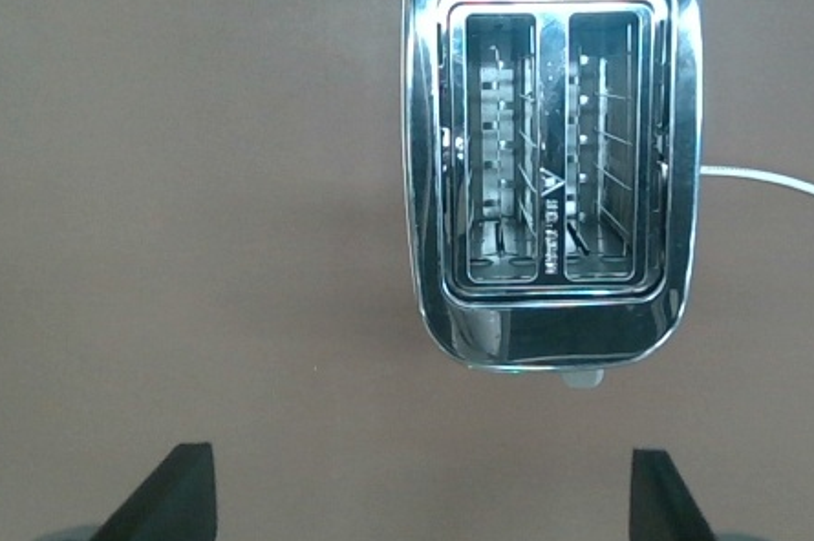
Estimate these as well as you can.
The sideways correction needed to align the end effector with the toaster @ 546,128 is five centimetres to the right.
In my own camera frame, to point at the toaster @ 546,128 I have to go up.
